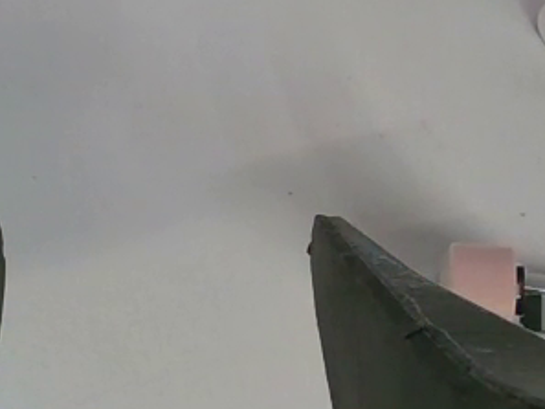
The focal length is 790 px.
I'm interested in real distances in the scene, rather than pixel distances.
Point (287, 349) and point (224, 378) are 0.022 m apart.
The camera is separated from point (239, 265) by 0.254 m.
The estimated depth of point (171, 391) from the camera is 0.242 m.
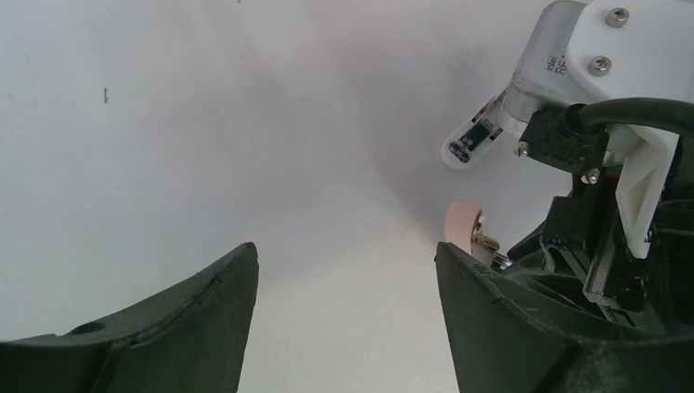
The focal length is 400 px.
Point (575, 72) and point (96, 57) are 0.320 m apart.
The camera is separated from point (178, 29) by 0.314 m.
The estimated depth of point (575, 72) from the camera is 0.111 m.
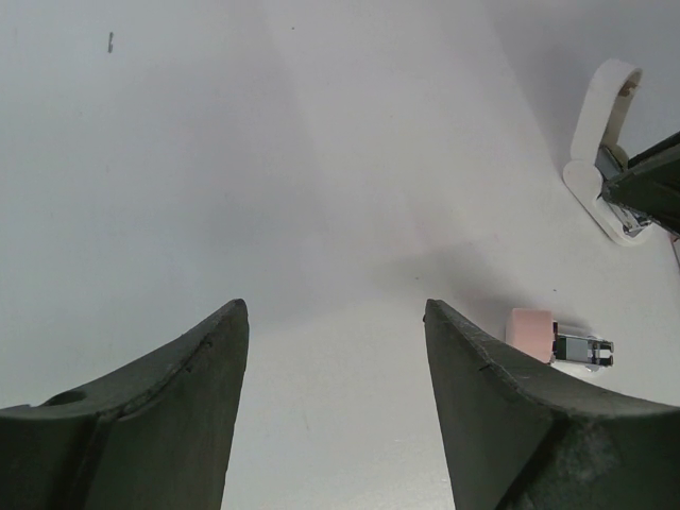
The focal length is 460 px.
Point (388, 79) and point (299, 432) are 0.206 m apart.
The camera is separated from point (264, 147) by 0.252 m.
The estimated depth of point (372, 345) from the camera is 0.241 m.
